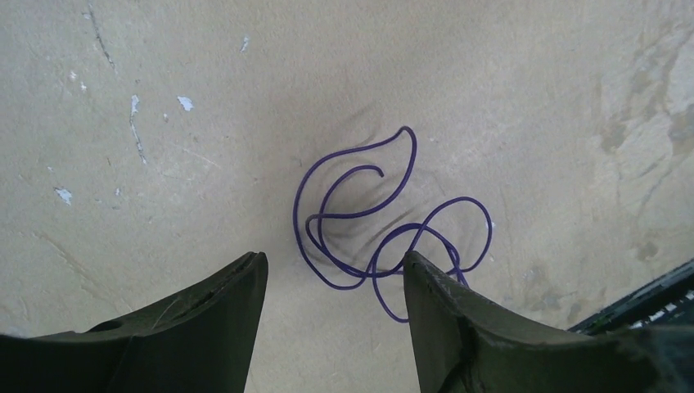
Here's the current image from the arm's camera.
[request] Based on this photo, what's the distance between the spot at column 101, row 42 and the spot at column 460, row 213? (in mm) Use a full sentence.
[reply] Taking depth into account, the spot at column 101, row 42 and the spot at column 460, row 213 are 184 mm apart.
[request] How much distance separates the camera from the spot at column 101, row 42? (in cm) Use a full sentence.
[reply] From where the picture was taken, the spot at column 101, row 42 is about 14.5 cm away.
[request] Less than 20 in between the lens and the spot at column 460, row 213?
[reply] yes
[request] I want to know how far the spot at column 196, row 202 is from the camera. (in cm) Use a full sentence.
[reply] In camera coordinates, the spot at column 196, row 202 has a depth of 17.0 cm.
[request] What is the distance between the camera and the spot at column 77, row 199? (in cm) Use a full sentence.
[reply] Relative to the camera, the spot at column 77, row 199 sits at a depth of 16.2 cm.
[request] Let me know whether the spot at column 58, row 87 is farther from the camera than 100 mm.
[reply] yes
